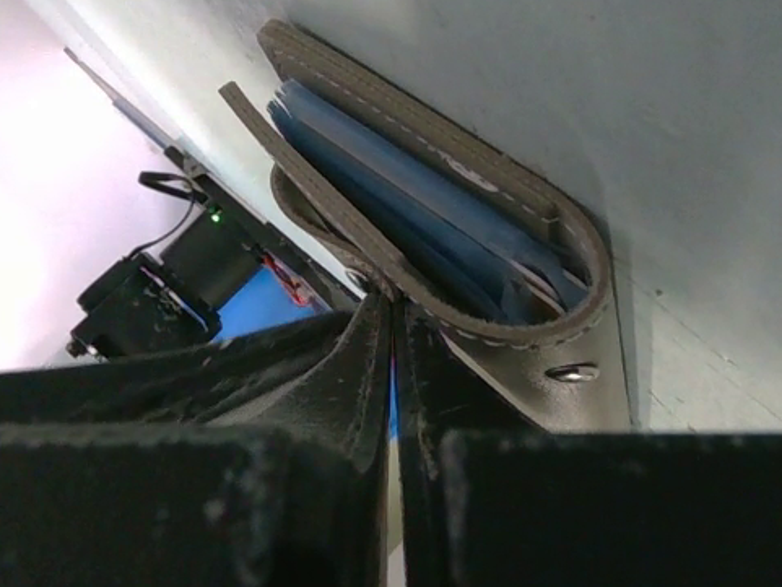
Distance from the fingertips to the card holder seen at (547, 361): 6.1 cm.
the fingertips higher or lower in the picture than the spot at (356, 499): Higher.
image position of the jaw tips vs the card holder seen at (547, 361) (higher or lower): Higher.
